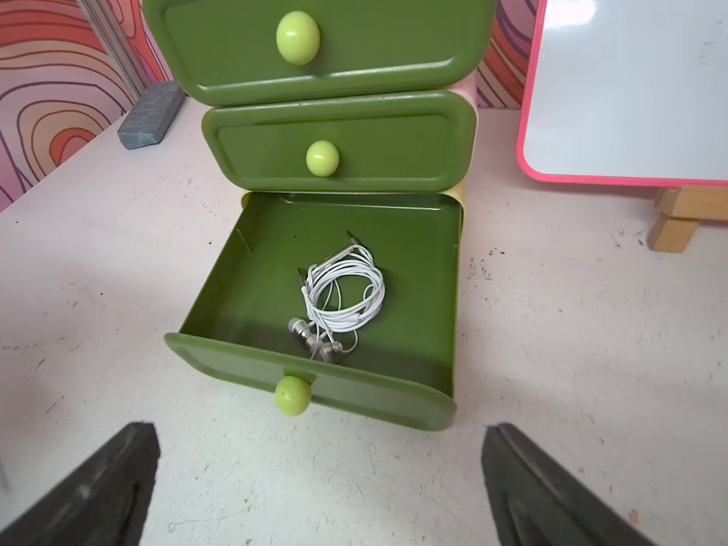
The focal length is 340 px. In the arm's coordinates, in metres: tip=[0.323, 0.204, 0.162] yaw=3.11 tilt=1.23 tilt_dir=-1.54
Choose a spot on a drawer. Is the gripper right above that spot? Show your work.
Drawer: pixel (398, 7)
Going straight down, the gripper lands at: (372, 525)
Offset right in the image ≈ 0.047 m
Offset up in the image ≈ 0.185 m
Image right, in the arm's axes = (cos(yaw), sin(yaw)) = (cos(3.11), sin(3.11)) = (-1.000, 0.032)
Image up, in the arm's axes = (-sin(yaw), cos(yaw)) = (-0.032, -1.000)
Move = offset right · image right + offset up · image up = 0.047 · (-1.000, 0.032) + 0.185 · (-0.032, -1.000) = (-0.053, -0.183) m
New position = tip + move = (0.323, 0.204) + (-0.053, -0.183) = (0.270, 0.021) m
Length of the move = √((-0.053)² + (-0.183)²) = 0.191 m
Lined up (within 0.02 m)? 0.191 ≥ 0.02, so no
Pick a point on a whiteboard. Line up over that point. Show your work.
Whiteboard: pixel (677, 72)
Going straight down, the gripper lands at: (372, 525)
Offset right in the image ≈ 0.234 m
Offset up in the image ≈ 0.211 m
Image right, in the arm's axes = (cos(yaw), sin(yaw)) = (cos(3.11), sin(3.11)) = (-1.000, 0.032)
Image up, in the arm's axes = (-sin(yaw), cos(yaw)) = (-0.032, -1.000)
Move = offset right · image right + offset up · image up = 0.234 · (-1.000, 0.032) + 0.211 · (-0.032, -1.000) = (-0.241, -0.204) m
New position = tip + move = (0.323, 0.204) + (-0.241, -0.204) = (0.082, 0.000) m
Length of the move = √((-0.241)² + (-0.204)²) = 0.316 m
Already lined up (within 0.02 m)? 0.316 ≥ 0.02, so no
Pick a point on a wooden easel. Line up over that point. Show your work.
Wooden easel: pixel (687, 205)
Going straight down, the gripper lands at: (372, 525)
Offset right in the image ≈ 0.248 m
Offset up in the image ≈ 0.165 m
Image right, in the arm's axes = (cos(yaw), sin(yaw)) = (cos(3.11), sin(3.11)) = (-1.000, 0.032)
Image up, in the arm's axes = (-sin(yaw), cos(yaw)) = (-0.032, -1.000)
Move = offset right · image right + offset up · image up = 0.248 · (-1.000, 0.032) + 0.165 · (-0.032, -1.000) = (-0.253, -0.157) m
New position = tip + move = (0.323, 0.204) + (-0.253, -0.157) = (0.070, 0.047) m
Length of the move = √((-0.253)² + (-0.157)²) = 0.298 m
Already lined up (within 0.02 m)? 0.298 ≥ 0.02, so no
